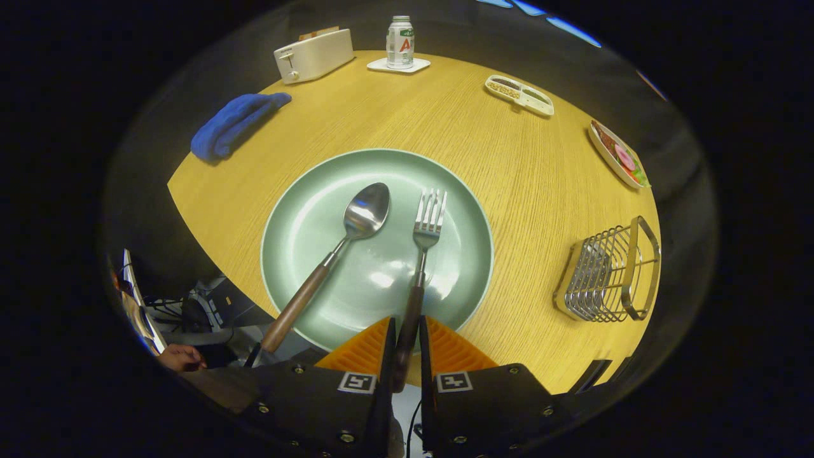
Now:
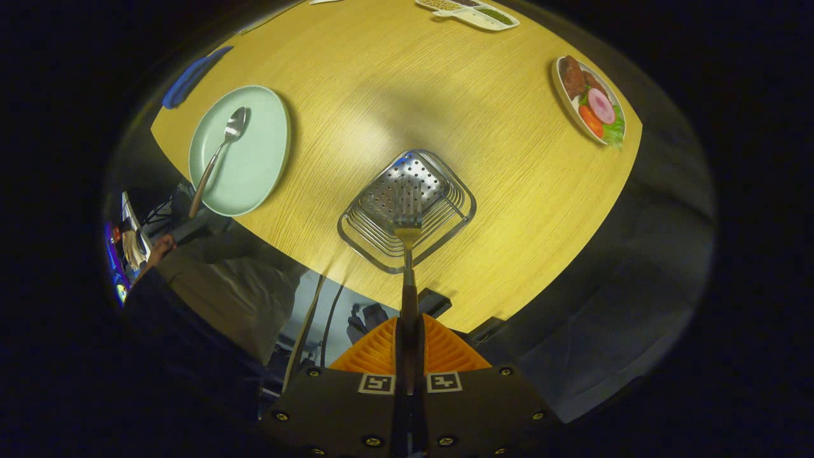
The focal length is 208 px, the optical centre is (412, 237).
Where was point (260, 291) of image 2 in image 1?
hidden
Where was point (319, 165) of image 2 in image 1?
hidden
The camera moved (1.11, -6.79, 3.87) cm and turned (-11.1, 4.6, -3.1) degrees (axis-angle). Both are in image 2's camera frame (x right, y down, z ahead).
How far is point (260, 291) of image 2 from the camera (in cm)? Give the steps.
Match in image 1: hidden, so can't triangulate
Depth ≈ 33.6 cm
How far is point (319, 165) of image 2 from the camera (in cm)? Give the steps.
Match in image 1: hidden, so can't triangulate
Depth ≈ 22.3 cm
